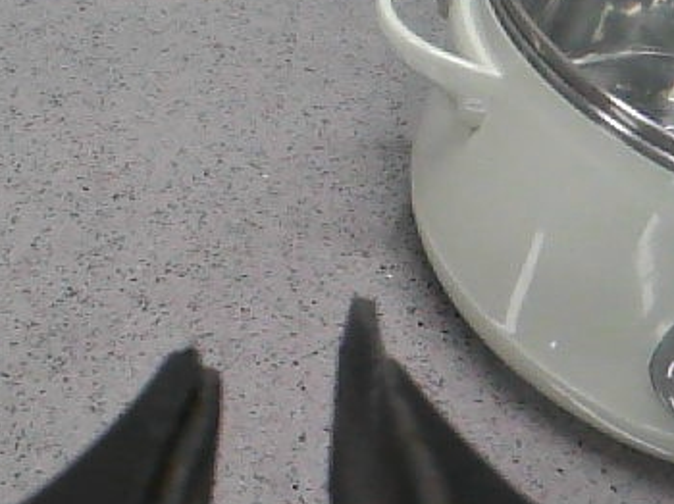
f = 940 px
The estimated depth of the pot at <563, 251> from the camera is 31 cm.
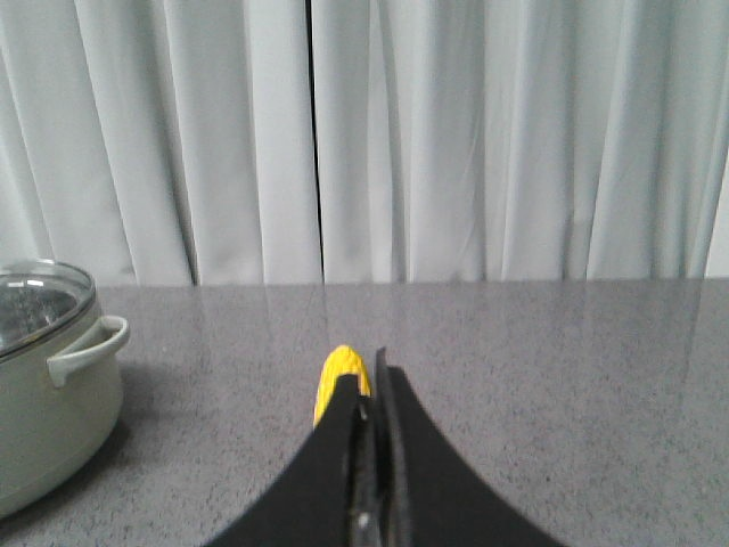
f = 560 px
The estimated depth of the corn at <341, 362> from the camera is 55 cm.
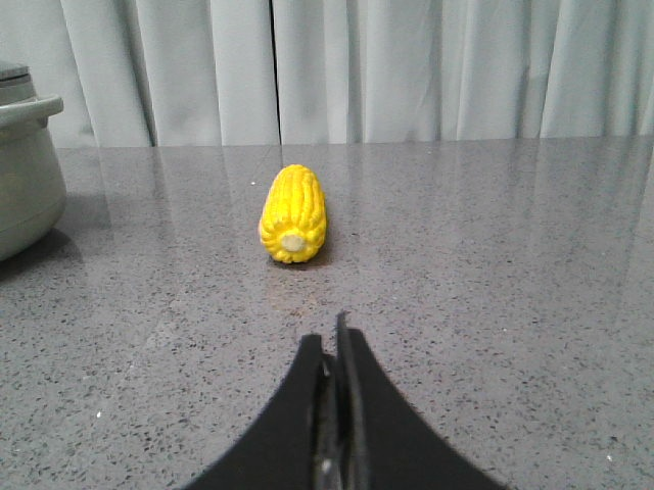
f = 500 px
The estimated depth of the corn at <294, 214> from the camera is 37 cm.
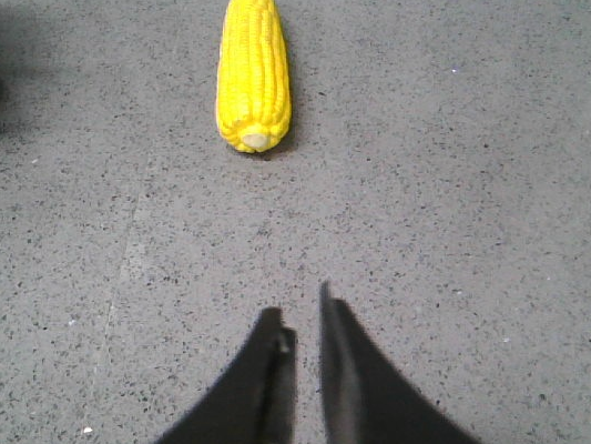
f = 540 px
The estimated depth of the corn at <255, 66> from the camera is 37 cm.
